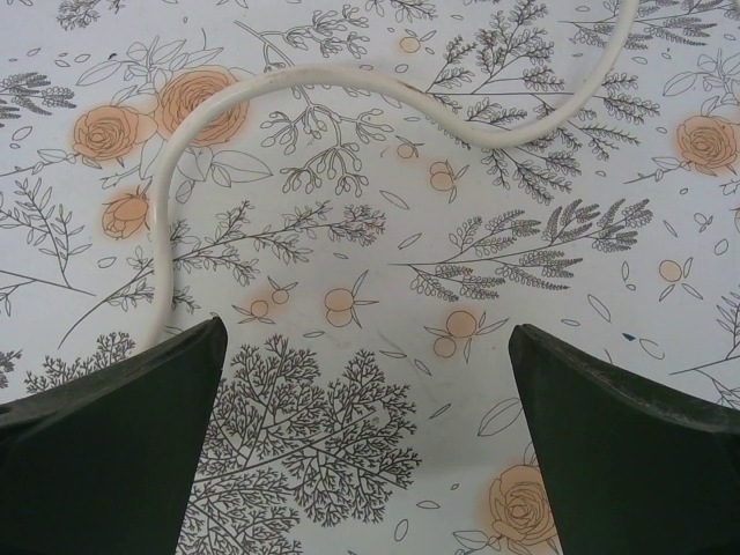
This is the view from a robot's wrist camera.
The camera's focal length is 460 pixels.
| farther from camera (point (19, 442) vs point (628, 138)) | Point (628, 138). |
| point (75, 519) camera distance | 76 millimetres. |
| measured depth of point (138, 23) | 206 millimetres. |
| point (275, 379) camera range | 168 millimetres. |
